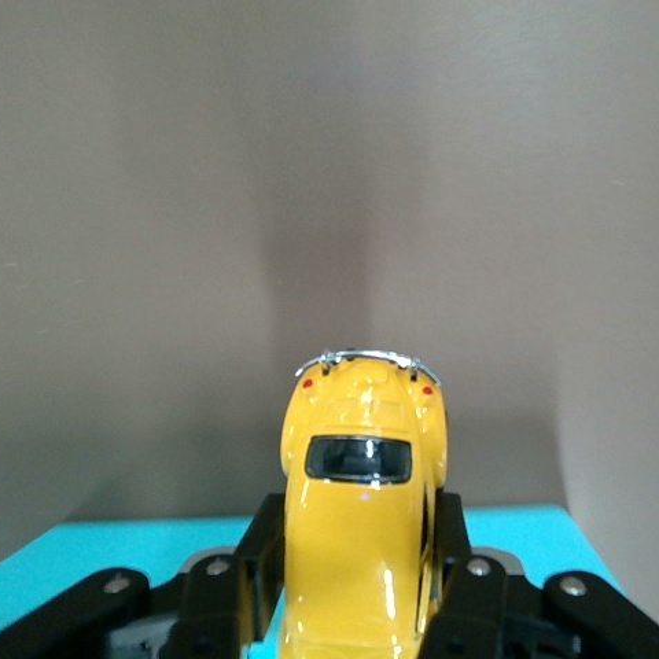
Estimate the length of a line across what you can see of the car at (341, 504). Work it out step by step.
Actual size ≈ 3.8 cm
Endpoints: (284, 504), (434, 504)
Size in pixels = 434 - 284 = 150 px
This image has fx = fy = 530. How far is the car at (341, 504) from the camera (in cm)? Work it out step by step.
Depth = focal length × actual size / size in pixels = 530 × 3.8 / 150 = 13.4 cm
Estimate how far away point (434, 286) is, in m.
0.277
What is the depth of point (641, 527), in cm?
30.1
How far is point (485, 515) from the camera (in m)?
0.296
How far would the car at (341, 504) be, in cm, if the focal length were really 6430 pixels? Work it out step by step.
Depth = focal length × actual size / size in pixels = 6430 × 3.8 / 150 = 162.9 cm
